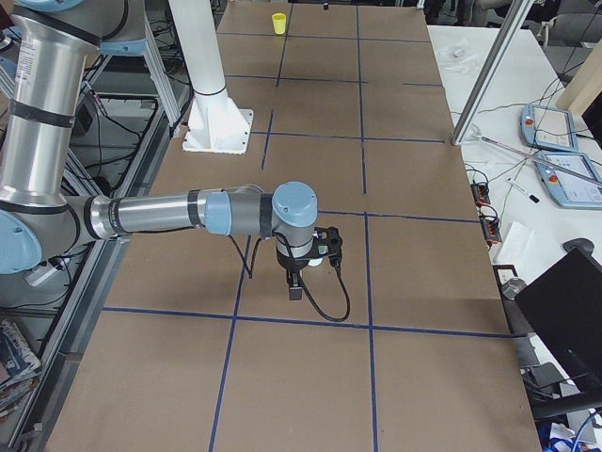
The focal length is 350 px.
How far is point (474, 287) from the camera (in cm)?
108.1
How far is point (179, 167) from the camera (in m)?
1.367
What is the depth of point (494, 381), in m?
0.923
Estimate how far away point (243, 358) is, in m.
0.958
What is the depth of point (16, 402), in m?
1.521
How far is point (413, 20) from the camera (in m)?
2.067
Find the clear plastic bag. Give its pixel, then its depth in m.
(456, 57), 1.960 m
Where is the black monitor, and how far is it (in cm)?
(565, 304), 82.2 cm
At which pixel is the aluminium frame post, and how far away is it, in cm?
(516, 16), 101.6 cm
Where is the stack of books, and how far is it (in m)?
(19, 364), 1.522 m
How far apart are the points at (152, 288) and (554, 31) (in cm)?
326.7
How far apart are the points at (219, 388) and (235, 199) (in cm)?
58.2
